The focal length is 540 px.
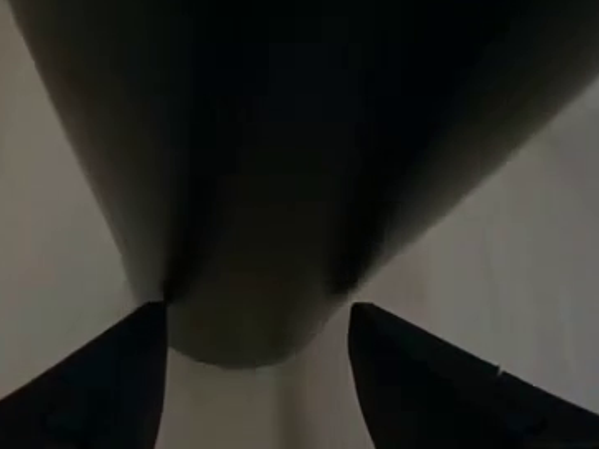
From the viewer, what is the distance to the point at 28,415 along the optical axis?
57 millimetres

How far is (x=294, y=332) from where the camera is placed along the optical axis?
0.386ft

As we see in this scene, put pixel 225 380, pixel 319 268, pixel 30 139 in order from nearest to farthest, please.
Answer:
pixel 319 268
pixel 225 380
pixel 30 139

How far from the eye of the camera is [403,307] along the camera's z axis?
0.513 ft

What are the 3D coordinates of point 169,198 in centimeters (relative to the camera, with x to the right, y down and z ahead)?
(-1.7, -0.3, 6.8)

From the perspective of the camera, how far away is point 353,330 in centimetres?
10.7

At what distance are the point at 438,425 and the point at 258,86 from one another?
0.05 metres

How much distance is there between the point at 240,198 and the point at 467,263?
119 millimetres

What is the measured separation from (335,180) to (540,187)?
0.15 m

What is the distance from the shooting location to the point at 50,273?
0.462 feet

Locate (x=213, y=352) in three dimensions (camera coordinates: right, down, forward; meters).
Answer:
(-0.021, 0.030, 0.125)

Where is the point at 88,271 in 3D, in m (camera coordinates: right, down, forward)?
(-0.059, 0.013, 0.143)

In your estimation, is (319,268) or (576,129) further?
(576,129)

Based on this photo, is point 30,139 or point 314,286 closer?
point 314,286

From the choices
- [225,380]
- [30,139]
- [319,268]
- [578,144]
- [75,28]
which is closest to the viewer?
[75,28]

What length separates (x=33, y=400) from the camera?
6.0 centimetres

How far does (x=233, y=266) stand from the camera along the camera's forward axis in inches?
3.21

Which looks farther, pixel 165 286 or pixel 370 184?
pixel 165 286

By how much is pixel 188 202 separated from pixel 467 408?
43 millimetres

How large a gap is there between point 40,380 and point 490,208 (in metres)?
0.15

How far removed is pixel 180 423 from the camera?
0.421 ft

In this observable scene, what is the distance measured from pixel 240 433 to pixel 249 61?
0.11 m

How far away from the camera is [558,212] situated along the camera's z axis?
0.605ft
